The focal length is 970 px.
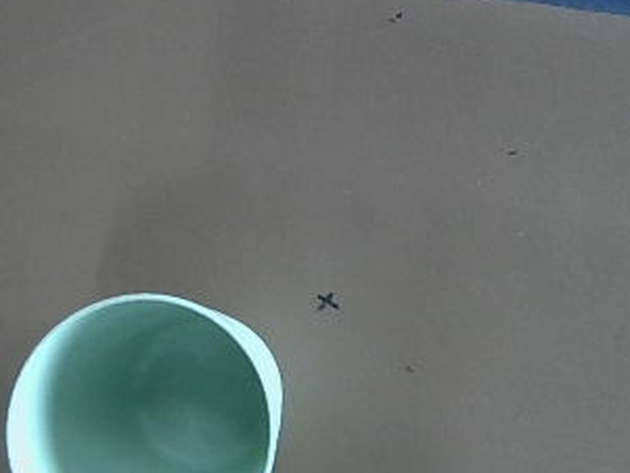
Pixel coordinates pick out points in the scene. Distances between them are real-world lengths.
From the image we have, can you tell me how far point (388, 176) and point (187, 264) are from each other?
0.262 feet

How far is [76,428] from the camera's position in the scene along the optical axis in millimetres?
312

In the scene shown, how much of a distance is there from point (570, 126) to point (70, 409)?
195mm

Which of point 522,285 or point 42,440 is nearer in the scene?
point 42,440

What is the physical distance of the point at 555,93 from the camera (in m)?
0.341

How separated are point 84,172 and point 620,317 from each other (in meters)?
0.200

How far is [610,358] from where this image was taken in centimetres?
33.8

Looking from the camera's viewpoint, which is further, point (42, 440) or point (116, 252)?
point (116, 252)

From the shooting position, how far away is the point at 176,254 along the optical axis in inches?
13.99

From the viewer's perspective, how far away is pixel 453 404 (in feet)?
1.126

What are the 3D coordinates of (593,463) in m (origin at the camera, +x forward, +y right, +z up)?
(0.338, 0.096, -0.078)

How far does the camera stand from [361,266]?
13.69 inches

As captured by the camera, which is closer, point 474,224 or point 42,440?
point 42,440

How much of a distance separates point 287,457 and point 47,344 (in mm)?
111

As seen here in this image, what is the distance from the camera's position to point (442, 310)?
34.4cm

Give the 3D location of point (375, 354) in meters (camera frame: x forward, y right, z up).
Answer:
(0.347, 0.022, -0.042)

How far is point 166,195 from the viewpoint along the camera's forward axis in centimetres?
35.6

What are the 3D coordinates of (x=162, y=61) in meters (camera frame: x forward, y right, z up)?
(0.358, -0.057, 0.065)

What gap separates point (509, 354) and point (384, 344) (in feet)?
0.144

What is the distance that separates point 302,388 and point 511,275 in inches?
3.33

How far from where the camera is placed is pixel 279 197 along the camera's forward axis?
0.352 metres
